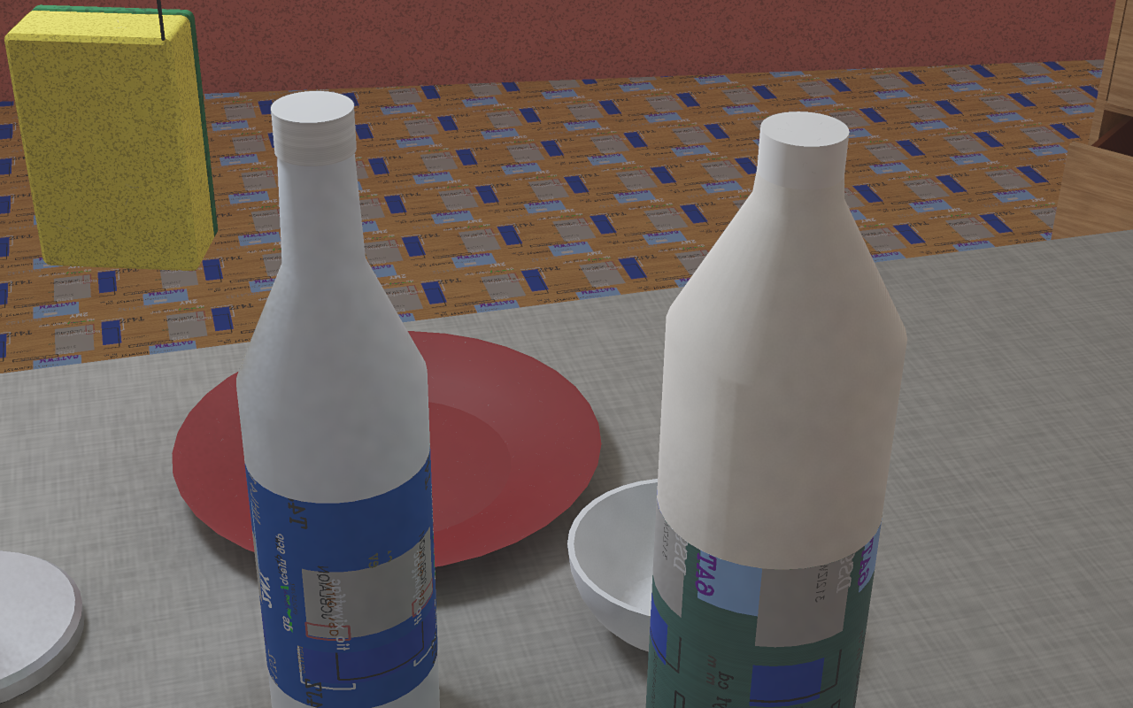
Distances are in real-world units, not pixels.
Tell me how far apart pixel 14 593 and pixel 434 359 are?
0.965ft

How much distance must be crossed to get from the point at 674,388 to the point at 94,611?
370 millimetres

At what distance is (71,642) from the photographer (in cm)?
76.8

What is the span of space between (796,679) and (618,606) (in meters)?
0.136

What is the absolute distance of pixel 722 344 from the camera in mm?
558

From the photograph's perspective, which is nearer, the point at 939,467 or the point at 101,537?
the point at 101,537

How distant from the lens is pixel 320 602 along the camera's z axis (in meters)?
0.656

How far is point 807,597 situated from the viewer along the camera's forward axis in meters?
0.599

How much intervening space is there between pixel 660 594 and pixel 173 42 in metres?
0.287

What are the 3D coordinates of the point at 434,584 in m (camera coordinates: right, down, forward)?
(-0.057, 0.100, 0.695)

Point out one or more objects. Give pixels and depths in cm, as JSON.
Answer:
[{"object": "sponge", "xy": [114, 136], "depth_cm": 63.4}]

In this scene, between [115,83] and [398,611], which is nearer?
[115,83]

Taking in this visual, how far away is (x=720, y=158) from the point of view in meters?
3.312

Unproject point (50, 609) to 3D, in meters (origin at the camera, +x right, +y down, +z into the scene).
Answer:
(-0.251, 0.124, 0.780)

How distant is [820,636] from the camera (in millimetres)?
612

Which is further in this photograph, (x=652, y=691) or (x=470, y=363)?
(x=470, y=363)

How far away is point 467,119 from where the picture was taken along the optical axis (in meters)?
3.475

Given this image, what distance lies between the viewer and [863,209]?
3117 mm
